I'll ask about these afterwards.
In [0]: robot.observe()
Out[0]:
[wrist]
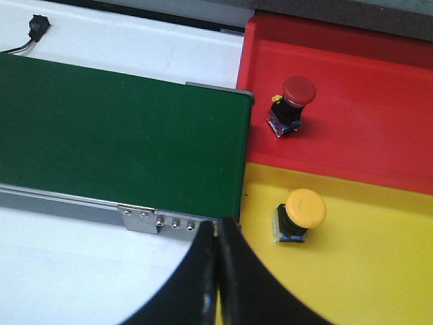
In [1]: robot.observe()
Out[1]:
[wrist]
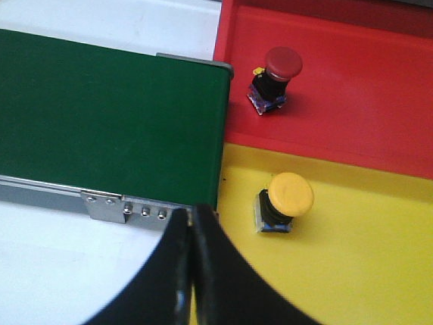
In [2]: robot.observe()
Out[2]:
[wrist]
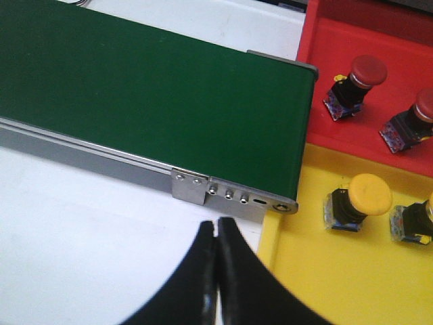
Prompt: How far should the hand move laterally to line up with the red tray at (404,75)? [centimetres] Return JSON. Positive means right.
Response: {"right_cm": 25.0}

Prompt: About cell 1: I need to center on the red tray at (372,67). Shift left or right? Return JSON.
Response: {"answer": "right"}

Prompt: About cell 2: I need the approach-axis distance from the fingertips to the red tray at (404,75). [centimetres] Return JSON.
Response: {"answer_cm": 36.4}

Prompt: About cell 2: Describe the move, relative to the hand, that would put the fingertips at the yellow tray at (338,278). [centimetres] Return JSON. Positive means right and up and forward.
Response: {"right_cm": 11.5, "up_cm": -15.3, "forward_cm": 16.4}

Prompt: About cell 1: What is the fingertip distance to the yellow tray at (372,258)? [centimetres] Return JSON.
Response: {"answer_cm": 31.1}

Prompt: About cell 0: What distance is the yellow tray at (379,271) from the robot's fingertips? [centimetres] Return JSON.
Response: {"answer_cm": 30.9}

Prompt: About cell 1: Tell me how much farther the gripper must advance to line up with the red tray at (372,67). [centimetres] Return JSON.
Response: {"answer_cm": 38.4}

